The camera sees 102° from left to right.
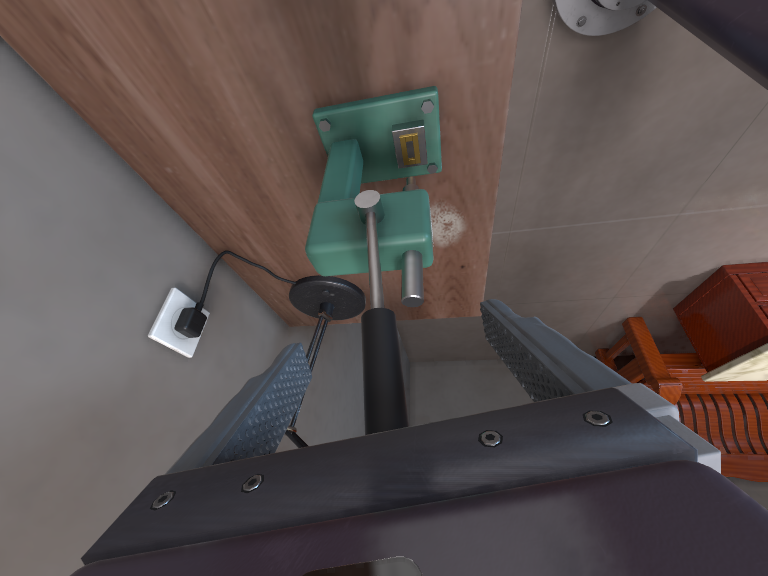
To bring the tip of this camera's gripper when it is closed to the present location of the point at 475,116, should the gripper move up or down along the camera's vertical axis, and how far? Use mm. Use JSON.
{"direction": "up", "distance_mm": 227}

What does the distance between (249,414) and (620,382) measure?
0.400 feet

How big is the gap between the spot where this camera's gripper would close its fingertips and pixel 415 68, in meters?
0.289

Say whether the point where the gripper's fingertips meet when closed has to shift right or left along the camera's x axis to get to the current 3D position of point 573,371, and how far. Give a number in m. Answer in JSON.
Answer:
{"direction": "right", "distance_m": 0.051}

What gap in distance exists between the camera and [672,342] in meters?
2.750

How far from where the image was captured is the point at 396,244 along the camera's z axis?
0.845ft

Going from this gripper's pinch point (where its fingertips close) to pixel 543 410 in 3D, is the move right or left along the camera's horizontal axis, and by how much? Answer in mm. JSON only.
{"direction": "right", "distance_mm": 28}

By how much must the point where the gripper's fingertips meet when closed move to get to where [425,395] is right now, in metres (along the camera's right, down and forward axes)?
(0.422, 1.077, 3.010)

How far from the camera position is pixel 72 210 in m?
0.359

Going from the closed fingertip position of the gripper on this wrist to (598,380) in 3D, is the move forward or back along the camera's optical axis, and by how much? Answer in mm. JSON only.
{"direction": "back", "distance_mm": 97}

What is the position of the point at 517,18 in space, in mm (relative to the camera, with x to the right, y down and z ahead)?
(121, -243, 280)

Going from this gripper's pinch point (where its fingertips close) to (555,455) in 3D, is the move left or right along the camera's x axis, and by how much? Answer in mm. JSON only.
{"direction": "right", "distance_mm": 25}

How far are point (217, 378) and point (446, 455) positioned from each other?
2.000 feet

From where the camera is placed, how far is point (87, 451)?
0.356m

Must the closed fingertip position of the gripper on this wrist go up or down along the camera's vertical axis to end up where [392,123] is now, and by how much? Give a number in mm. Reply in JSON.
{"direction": "up", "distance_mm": 216}

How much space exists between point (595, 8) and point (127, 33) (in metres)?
1.160

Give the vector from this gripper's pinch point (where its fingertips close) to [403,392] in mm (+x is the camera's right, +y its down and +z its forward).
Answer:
(5, 23, -23)

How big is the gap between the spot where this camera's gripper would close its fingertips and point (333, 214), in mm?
153

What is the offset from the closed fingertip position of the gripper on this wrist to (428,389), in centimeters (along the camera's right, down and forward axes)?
(45.7, 102.4, 303.7)

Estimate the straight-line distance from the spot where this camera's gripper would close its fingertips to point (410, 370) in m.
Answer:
3.313
